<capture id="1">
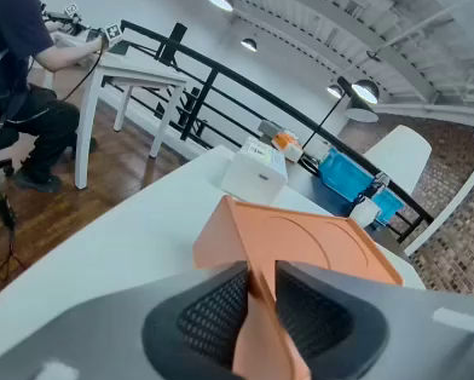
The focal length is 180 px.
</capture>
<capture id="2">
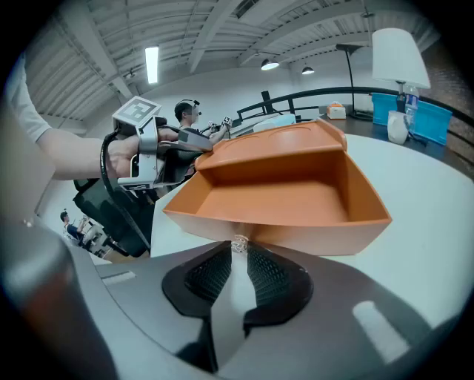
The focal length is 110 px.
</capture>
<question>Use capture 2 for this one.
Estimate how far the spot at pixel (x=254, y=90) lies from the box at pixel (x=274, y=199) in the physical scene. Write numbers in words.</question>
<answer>four hundred fifty-three centimetres</answer>
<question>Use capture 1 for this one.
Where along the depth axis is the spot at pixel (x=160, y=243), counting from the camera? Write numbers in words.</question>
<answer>eighteen centimetres</answer>
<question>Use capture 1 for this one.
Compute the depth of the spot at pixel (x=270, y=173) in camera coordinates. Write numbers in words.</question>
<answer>twenty-eight centimetres</answer>
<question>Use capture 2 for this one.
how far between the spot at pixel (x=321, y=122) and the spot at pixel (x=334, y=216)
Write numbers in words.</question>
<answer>sixteen centimetres</answer>
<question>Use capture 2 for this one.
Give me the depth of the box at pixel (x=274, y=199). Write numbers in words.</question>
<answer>sixteen centimetres</answer>
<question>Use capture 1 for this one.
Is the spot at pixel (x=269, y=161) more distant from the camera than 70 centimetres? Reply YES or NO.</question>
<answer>NO</answer>
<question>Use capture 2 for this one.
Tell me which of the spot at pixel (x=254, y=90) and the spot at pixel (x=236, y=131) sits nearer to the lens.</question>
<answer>the spot at pixel (x=236, y=131)</answer>
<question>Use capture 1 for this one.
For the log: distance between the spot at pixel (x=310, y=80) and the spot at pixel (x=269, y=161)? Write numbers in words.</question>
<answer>four hundred seventy-seven centimetres</answer>
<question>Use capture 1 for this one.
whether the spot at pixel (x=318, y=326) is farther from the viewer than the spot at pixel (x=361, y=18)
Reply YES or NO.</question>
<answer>NO</answer>
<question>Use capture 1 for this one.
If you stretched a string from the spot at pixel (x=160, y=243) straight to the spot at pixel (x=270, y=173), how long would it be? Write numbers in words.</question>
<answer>nineteen centimetres</answer>
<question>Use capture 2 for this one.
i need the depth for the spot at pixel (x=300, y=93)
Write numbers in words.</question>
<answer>one hundred nine centimetres</answer>
